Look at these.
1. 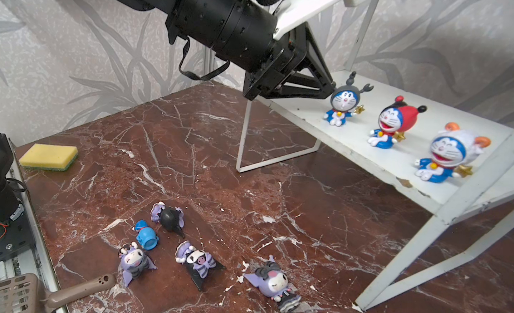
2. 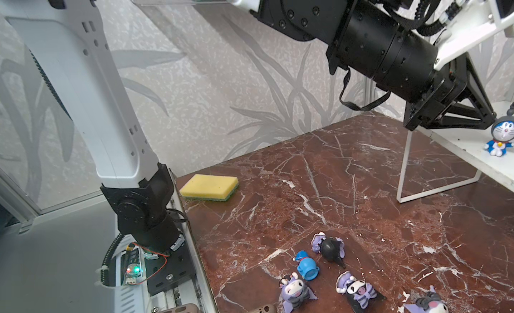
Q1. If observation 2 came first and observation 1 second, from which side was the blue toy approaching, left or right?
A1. right

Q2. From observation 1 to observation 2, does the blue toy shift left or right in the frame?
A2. right

